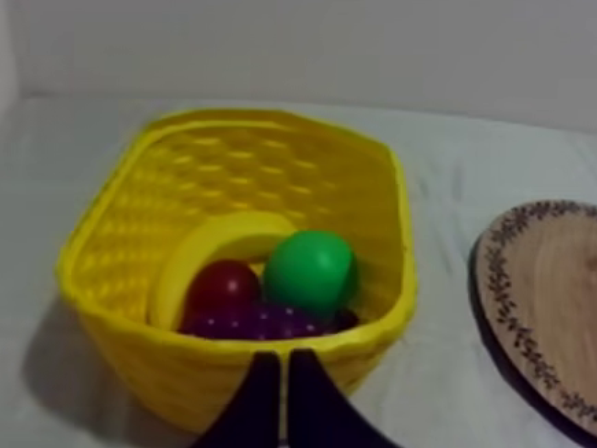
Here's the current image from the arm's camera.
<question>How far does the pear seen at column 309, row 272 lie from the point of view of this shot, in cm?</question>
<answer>Depth: 33.1 centimeters.</answer>
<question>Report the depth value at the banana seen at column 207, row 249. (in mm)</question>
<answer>I'd estimate 377 millimeters.</answer>
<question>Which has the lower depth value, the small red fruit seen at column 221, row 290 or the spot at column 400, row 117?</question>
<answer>The nearer one is the small red fruit seen at column 221, row 290.</answer>
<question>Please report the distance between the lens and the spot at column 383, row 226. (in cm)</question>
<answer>33.6 centimeters, roughly.</answer>
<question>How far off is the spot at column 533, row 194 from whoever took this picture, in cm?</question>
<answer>Depth: 52.2 centimeters.</answer>
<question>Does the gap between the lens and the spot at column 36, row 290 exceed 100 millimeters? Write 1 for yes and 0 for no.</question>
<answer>1</answer>
